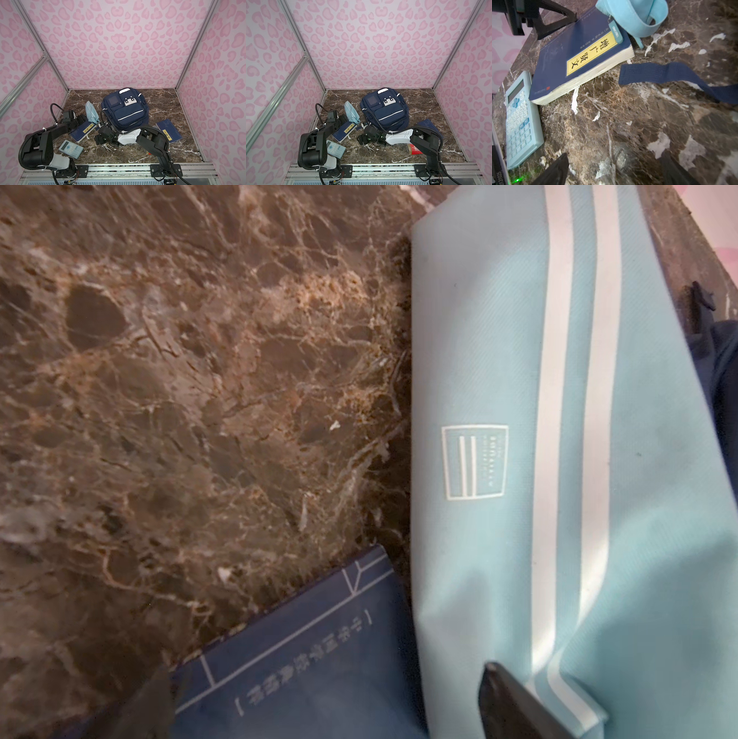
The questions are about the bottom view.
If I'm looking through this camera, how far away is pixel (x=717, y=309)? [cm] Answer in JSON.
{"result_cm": 33.4}

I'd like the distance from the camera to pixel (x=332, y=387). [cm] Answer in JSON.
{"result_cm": 13.9}

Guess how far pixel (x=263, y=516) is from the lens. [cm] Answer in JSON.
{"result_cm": 12.0}

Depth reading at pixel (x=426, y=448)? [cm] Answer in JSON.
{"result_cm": 13.1}

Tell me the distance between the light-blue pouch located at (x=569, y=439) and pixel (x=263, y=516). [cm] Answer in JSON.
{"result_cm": 10.4}

